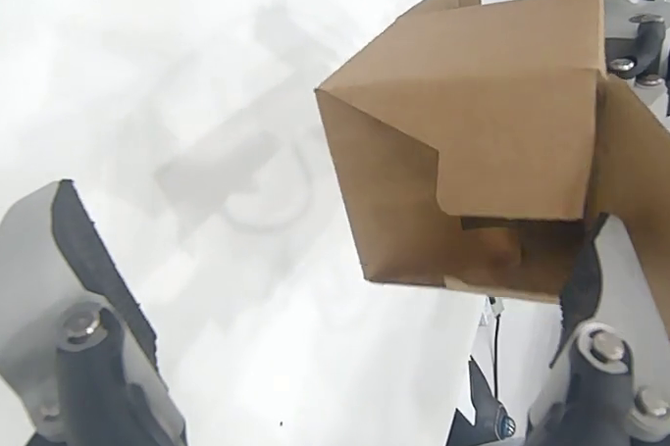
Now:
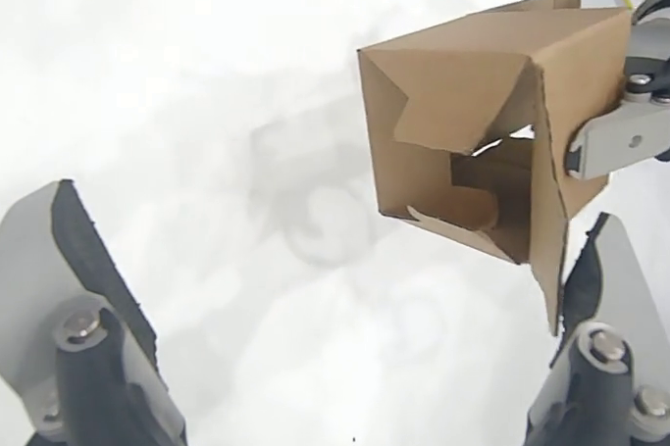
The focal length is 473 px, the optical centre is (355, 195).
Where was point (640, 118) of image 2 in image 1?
moved
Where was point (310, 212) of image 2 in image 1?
[219, 186]
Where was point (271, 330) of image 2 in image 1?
[180, 321]
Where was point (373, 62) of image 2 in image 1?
moved
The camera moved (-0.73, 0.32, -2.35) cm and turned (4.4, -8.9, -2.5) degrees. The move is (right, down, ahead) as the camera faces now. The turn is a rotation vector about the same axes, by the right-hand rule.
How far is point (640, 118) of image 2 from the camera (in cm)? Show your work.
In image 1: it moved, so can't triangulate
Estimated depth ≈ 17.5 cm
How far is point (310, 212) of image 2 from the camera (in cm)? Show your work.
In image 1: (219, 186)
Lens distortion: small
With the camera's turn undone = (219, 186) rotated by (-4.4, 8.9, 2.5) degrees = (295, 218)
Shift in x = 295 - 310 = -15 px
Pixels from centre = 295 - 355 = -60 px
Depth = (focal length × move right - pixels from centre × move ahead) / shift = (473 × (-0.73) - (-60) × (-2.35)) / (-15) = (-345.29 - 141) / (-15) = -486.29 / (-15) = 32.4 cm
